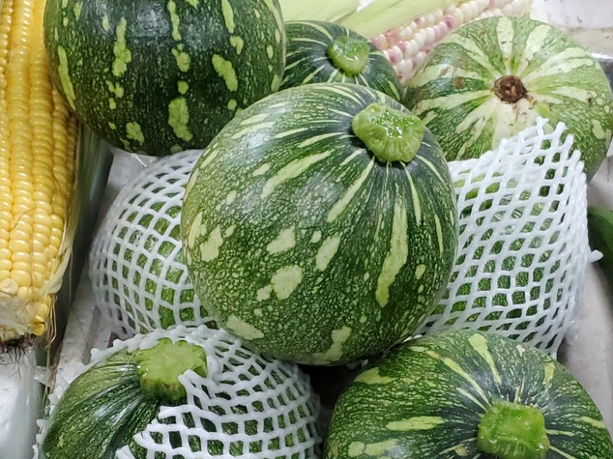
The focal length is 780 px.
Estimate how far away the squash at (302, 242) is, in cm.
42.2
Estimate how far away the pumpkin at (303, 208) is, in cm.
42.2
